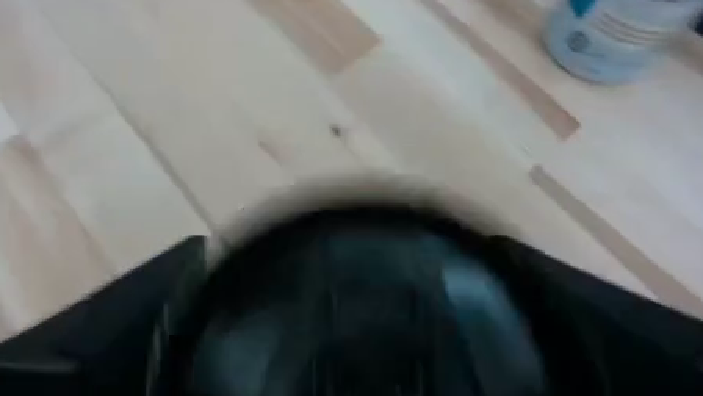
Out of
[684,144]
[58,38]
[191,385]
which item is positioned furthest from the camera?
[684,144]

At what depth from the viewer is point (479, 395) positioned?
7.7 centimetres

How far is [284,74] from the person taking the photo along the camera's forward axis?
27.5cm

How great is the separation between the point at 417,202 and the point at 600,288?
171 millimetres

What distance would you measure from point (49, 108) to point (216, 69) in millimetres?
90

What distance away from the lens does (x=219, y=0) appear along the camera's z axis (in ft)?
0.955

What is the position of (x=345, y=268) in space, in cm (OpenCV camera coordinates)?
(-0.1, 1.1, 8.1)

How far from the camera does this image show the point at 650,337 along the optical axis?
6.8 centimetres

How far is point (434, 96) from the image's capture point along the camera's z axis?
28.3 centimetres

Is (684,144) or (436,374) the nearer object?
(436,374)

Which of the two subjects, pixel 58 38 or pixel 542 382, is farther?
pixel 58 38

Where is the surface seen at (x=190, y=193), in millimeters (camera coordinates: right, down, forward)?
(-78, -2, 239)

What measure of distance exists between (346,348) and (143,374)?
0.029m

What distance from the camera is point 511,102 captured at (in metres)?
0.288

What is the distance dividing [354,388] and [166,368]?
3.0cm

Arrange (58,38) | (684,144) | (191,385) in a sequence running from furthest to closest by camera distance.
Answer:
1. (684,144)
2. (58,38)
3. (191,385)

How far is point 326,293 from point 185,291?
0.025 meters

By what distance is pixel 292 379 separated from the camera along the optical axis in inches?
2.84

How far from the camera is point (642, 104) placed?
299mm

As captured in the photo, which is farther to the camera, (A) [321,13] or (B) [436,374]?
(A) [321,13]

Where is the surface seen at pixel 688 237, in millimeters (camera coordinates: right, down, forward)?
(165, 19, 267)

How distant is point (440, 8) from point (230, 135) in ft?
0.503

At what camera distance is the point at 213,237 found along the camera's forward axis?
0.763 feet
